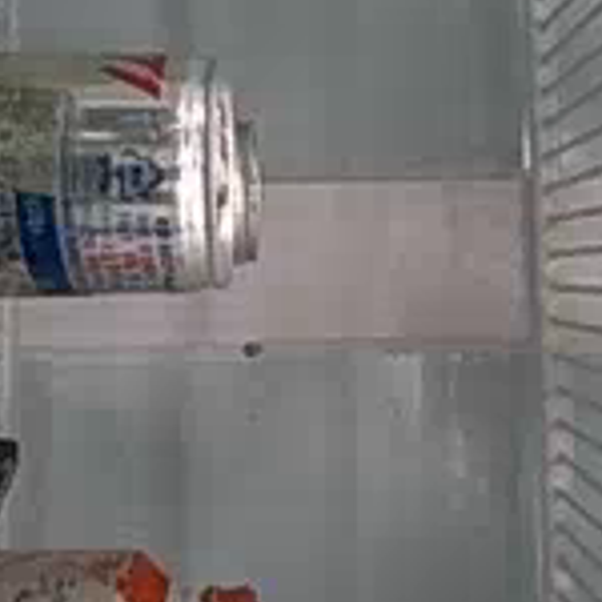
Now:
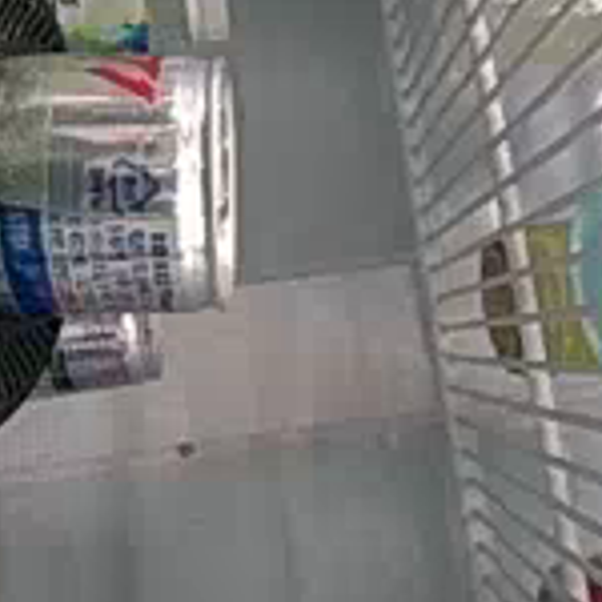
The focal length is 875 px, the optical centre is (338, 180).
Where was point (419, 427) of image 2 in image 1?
[506, 359]
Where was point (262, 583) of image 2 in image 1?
[319, 499]
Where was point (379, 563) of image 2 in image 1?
[445, 495]
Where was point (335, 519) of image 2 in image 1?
[403, 443]
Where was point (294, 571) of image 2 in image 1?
[354, 491]
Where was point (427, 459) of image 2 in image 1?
[510, 392]
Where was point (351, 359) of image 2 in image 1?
[441, 275]
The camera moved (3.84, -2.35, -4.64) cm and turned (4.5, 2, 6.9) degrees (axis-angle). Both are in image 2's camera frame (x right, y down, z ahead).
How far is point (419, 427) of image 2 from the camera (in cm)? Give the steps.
Same point in image 1: (506, 359)
Lens distortion: small
Without the rotation = (506, 359) rotated by (-4.5, -2, -6.9) degrees = (502, 410)
Shift in x = 502 - 419 = 83 px
Pixels from centre = 502 - 338 = 164 px
Depth = (focal length * move right - pixels from centre * move ahead) / shift = (875 * 3.84 - 164 * (-4.64)) / 83 = (3360 - (-760.96)) / 83 = 4120.96 / 83 = 49.7 cm
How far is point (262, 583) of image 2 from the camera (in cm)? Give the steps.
Same point in image 1: (319, 499)
Lens distortion: small
Without the rotation = (319, 499) rotated by (-4.5, -2, -6.9) degrees = (331, 581)
Shift in x = 331 - 262 = 69 px
Pixels from centre = 331 - 338 = -7 px
Depth = (focal length * move right - pixels from centre * move ahead) / shift = (875 * 3.84 - (-7) * (-4.64)) / 69 = (3360 - 32.48) / 69 = 3327.52 / 69 = 48.2 cm
